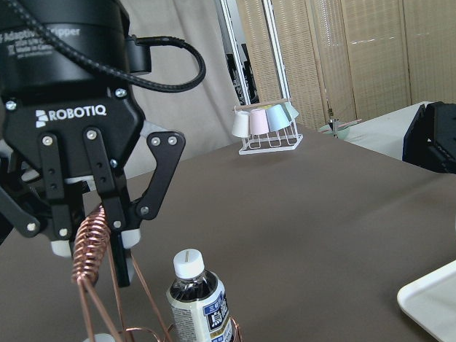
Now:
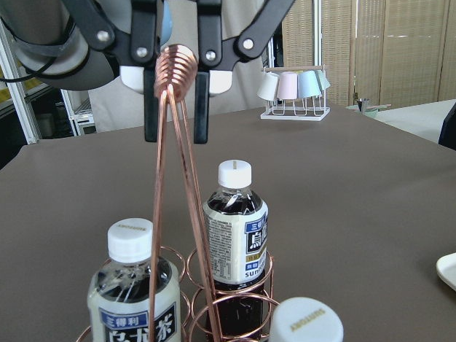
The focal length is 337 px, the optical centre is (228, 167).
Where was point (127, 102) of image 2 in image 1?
hidden
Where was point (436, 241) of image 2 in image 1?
[399, 269]
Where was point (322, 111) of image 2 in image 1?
[295, 139]
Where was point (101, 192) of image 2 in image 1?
hidden
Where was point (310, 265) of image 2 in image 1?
[287, 312]
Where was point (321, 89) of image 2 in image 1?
[291, 119]
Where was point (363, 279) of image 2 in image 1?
[334, 320]
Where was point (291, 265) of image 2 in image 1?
[270, 314]
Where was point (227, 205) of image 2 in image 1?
[185, 293]
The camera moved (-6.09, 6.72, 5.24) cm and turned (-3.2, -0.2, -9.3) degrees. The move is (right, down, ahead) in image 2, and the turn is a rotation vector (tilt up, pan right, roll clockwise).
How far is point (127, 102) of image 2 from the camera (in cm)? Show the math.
Same point in image 1: hidden, so can't triangulate
Depth ≈ 190.0 cm
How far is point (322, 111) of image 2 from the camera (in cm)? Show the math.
Same point in image 1: (295, 139)
Lens distortion: small
Corrected for the turn = (295, 139) rotated by (3.2, 0.2, 9.3) degrees = (302, 131)
Parallax in x = 302 − 322 = -20 px
Pixels from centre = 302 − 228 = 74 px
Depth = (focal length × move right − pixels from centre × move ahead) / parallax = (337 × (-6.09) − 74 × 5.24) / (-20) = (-2052.33 − 387.76) / (-20) = -2440.09 / (-20) = 122.0 cm
